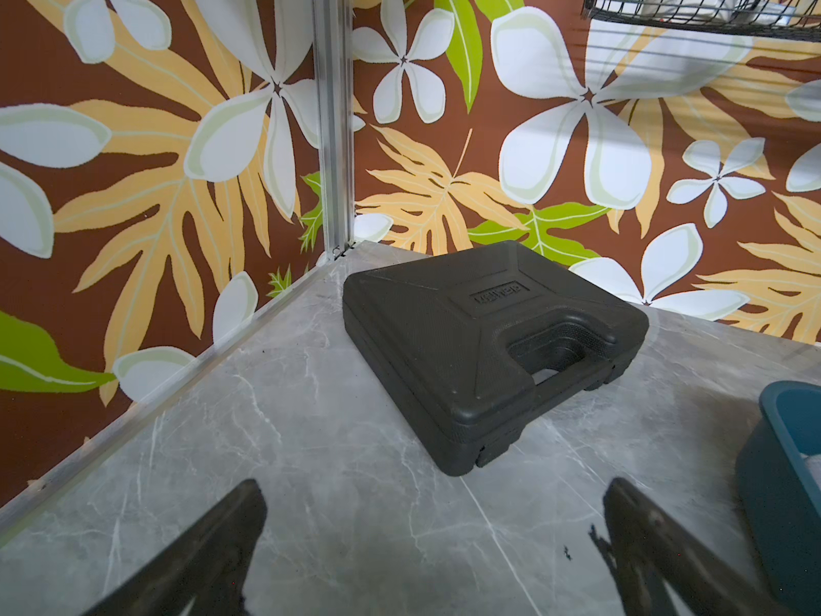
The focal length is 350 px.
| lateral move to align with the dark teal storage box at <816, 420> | 10.7 inches right. |
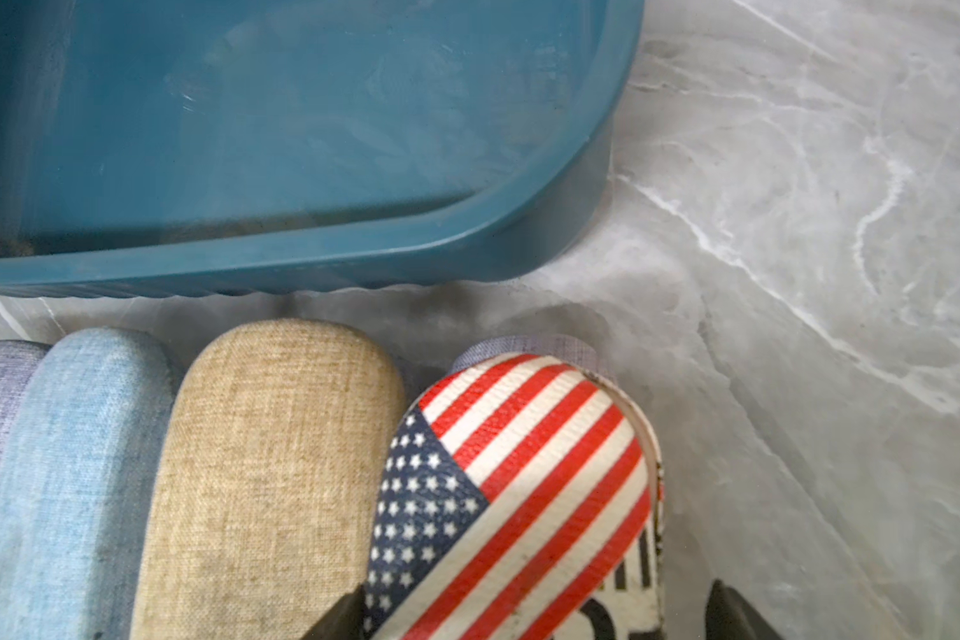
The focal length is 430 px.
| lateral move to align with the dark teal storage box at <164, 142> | 7.4 inches left. |
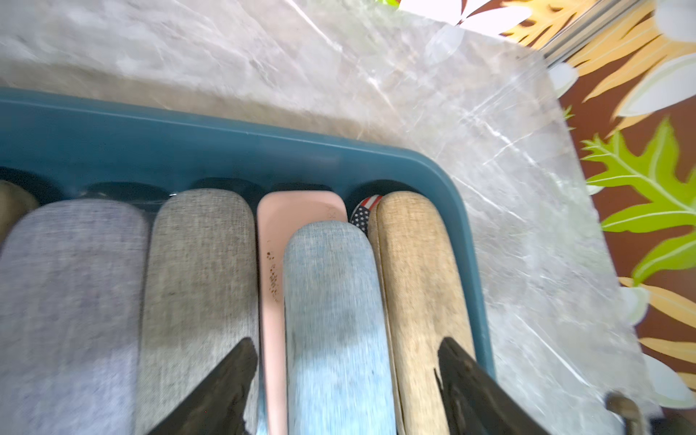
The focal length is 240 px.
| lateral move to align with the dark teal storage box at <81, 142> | 5.5 inches left. |
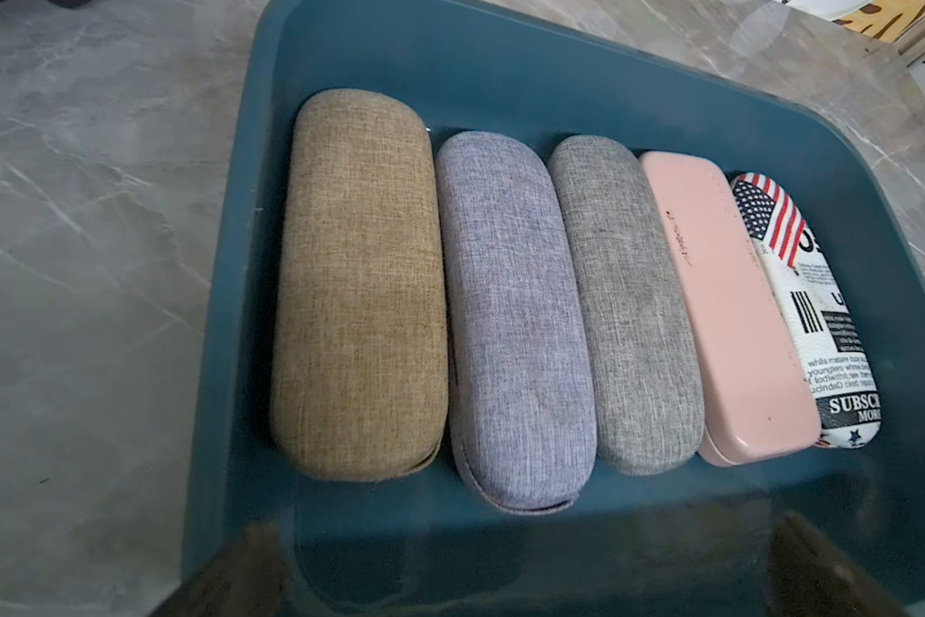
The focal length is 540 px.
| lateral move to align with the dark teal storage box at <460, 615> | 0.9 inches left. |
